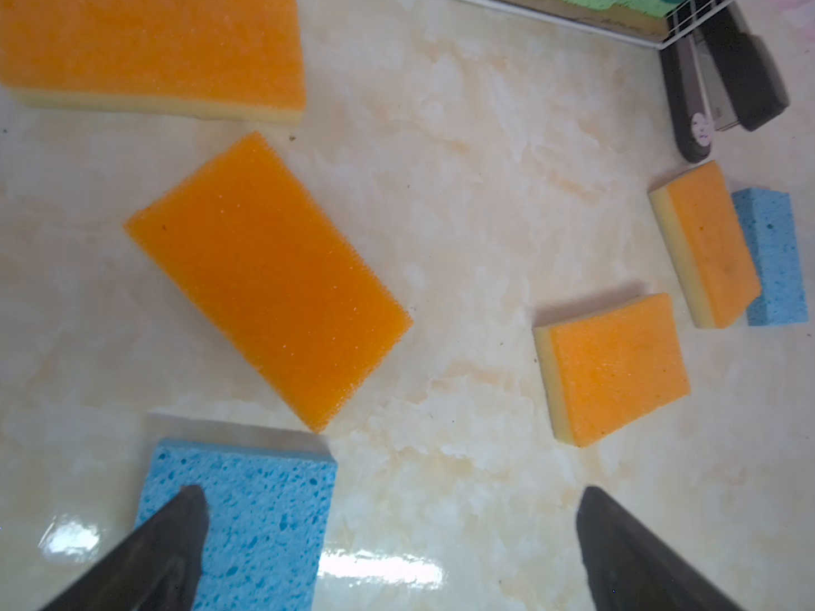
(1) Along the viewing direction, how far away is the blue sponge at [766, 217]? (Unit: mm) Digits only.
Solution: 350
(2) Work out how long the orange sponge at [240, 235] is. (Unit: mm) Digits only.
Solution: 113
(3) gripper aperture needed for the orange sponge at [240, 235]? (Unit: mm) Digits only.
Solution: 66
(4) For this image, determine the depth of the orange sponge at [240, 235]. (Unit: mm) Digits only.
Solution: 163
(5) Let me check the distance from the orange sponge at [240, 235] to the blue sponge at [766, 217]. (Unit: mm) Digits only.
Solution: 460
